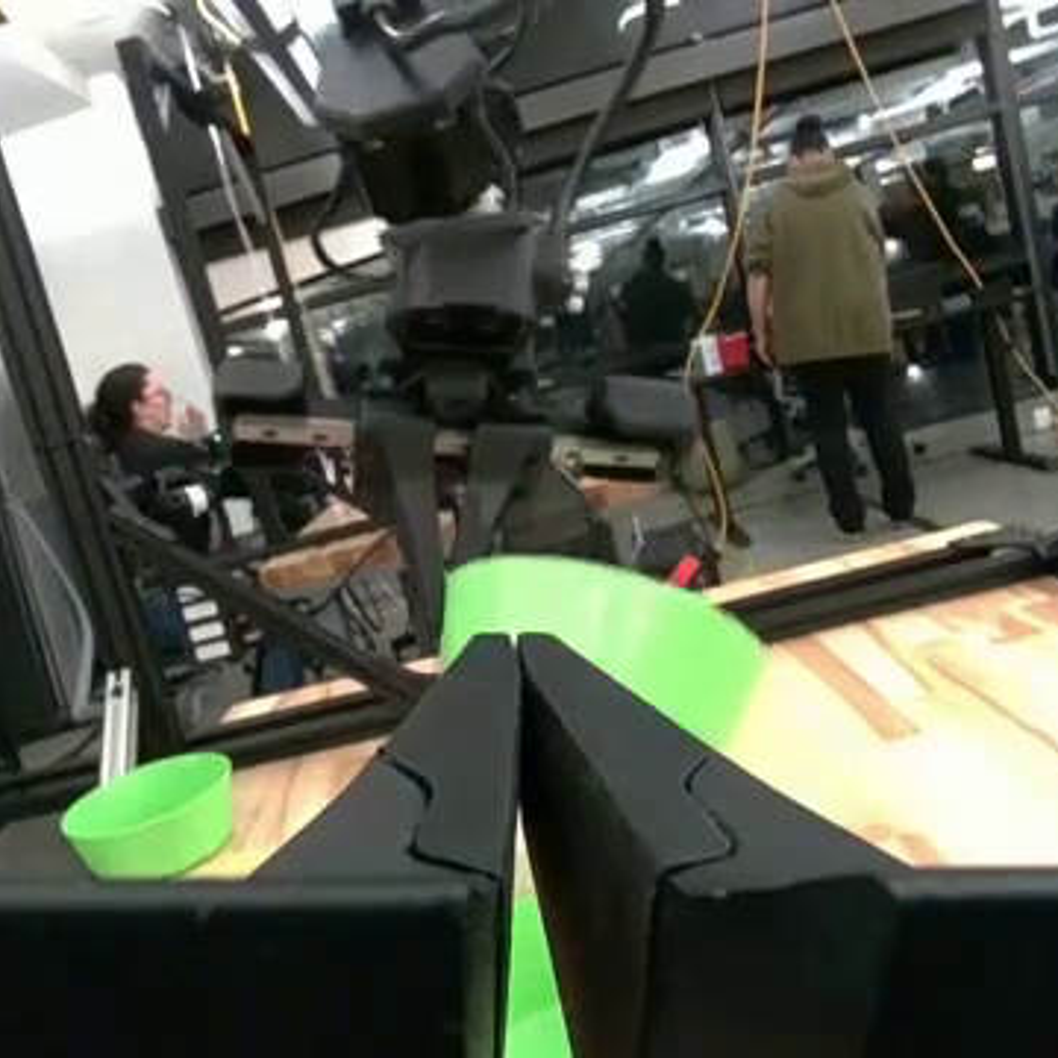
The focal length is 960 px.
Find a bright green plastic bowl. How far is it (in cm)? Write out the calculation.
Pixel: (154, 821)
Opposite edges: (73, 846), (230, 798)
Apparent span = √((230 - 73)² + (846 - 798)²) = 164 px
True span ≈ 10.2 cm
Depth = focal length · true span / apparent span = 960 · 10.2 / 164 = 59.7 cm
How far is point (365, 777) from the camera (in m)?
0.071
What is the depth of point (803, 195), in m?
3.310
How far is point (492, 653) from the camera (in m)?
0.099
